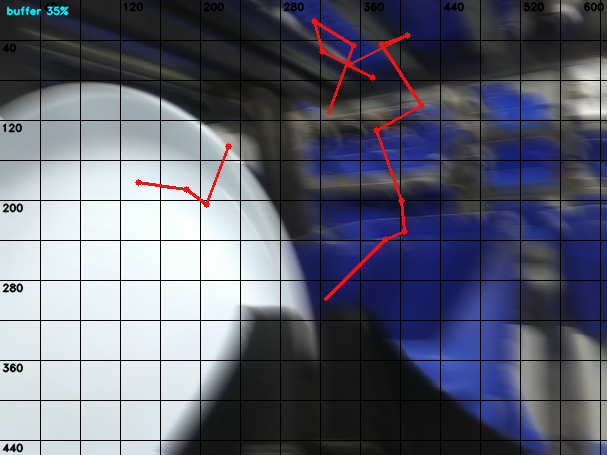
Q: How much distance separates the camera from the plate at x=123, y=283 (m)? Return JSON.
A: {"value_m": 0.19}
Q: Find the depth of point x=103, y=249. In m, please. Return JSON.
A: {"value_m": 0.20}
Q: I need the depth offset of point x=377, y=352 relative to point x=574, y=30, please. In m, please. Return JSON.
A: {"value_m": -0.74}
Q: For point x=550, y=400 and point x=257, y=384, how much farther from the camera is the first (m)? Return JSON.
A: {"value_m": 0.46}
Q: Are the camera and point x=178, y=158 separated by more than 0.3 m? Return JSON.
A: {"value": false}
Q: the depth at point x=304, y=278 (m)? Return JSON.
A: {"value_m": 0.74}
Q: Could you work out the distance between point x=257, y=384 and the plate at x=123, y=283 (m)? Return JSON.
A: {"value_m": 0.12}
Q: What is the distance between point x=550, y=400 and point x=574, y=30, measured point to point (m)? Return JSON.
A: {"value_m": 0.64}
